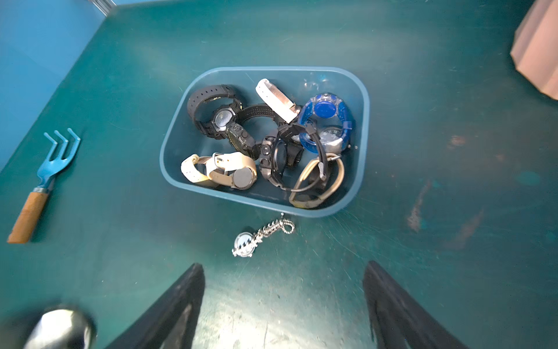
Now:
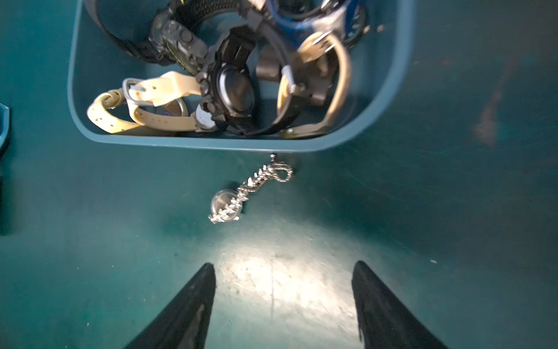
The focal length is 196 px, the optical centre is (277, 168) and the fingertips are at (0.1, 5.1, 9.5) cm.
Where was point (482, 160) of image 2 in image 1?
[411, 240]
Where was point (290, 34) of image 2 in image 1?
[306, 145]
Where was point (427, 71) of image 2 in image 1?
[382, 179]
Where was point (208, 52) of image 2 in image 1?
[255, 144]
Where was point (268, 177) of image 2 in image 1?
[277, 228]
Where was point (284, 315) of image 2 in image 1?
[274, 340]
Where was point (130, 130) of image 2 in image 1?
[202, 182]
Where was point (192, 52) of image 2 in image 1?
[246, 143]
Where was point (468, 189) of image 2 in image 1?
[403, 257]
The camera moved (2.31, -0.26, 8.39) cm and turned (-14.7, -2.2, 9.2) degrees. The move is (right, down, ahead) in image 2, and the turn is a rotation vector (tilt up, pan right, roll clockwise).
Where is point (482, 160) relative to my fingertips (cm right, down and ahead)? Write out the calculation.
In image 1: (411, 240)
Lens distortion: small
Without the rotation = (411, 240) rotated by (14.7, 2.2, -9.2) degrees = (422, 166)
Disparity in x = 422 - 482 = -60 px
Pixels from centre = 422 - 277 = 145 px
Depth = (focal length × move right - pixels from centre × move ahead) / disparity = (196 × 2.31 - 145 × 8.39) / (-60) = (452.76 - 1216.55) / (-60) = -763.79 / (-60) = 12.7 cm
Right of the camera = (x - centre x) × depth / focal length = (482 - 277) × 12.7 / 196 = 13.3 cm
Down from the camera = (y - centre y) × depth / focal length = (160 - 168) × 12.7 / 196 = -0.5 cm
Offset = (right, down, depth) - fingertips = (13.3, -0.5, 12.7) - (0.1, 5.1, 9.5) = (13.2, -5.6, 3.2) cm
Would the fingertips close on that exact spot? no
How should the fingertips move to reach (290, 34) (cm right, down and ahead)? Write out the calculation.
In image 1: (306, 145)
Lens distortion: small, but non-square pixels can throw off triangulation
Depth by eye ≈ 13.7 cm
Right of the camera ≈ 0.9 cm
Down from the camera ≈ -8.8 cm
Offset = (right, down, depth) - fingertips = (0.9, -8.8, 13.7) - (0.1, 5.1, 9.5) = (0.8, -13.9, 4.2) cm
Would the fingertips close on that exact spot? no
